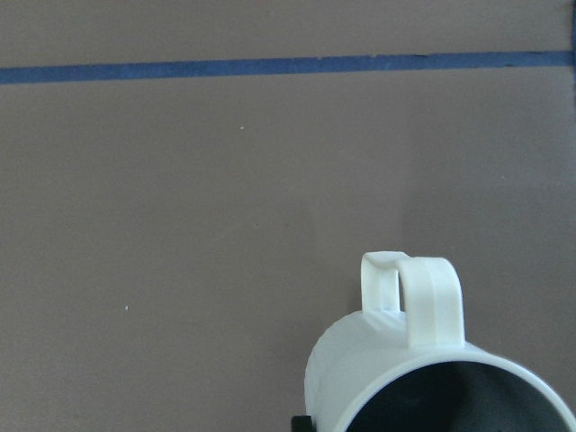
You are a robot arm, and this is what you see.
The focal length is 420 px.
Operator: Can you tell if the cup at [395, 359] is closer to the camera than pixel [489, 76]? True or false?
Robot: true
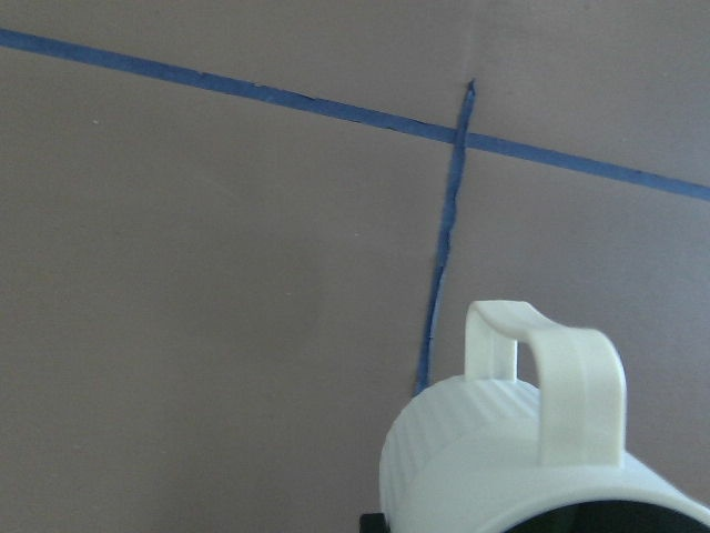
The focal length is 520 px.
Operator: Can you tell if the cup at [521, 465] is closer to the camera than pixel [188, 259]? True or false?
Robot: true
